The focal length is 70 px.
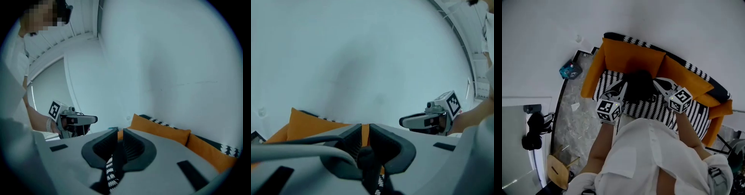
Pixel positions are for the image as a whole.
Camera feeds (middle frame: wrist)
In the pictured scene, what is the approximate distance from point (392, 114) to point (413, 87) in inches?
12.56

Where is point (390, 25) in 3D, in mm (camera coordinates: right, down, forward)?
(180, -625, 468)

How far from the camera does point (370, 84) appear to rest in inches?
20.61

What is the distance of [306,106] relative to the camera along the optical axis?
0.414 meters

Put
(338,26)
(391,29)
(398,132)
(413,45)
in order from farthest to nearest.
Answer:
1. (413,45)
2. (391,29)
3. (338,26)
4. (398,132)

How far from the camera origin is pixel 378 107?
57.9 centimetres

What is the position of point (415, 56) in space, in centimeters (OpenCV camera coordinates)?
(44.3, -38.8, 61.2)

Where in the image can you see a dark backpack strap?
(367, 159)

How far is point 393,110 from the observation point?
2.072ft

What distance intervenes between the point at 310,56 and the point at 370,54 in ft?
1.433

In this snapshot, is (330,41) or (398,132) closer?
(398,132)

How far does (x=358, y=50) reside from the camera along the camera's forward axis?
0.447m

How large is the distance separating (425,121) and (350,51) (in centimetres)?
54.7

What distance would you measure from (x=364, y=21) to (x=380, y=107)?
0.705 meters

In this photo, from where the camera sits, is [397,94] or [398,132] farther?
[397,94]

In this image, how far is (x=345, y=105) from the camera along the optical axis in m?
0.501

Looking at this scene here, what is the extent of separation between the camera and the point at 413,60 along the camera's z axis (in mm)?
609

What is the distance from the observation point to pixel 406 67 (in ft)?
1.952
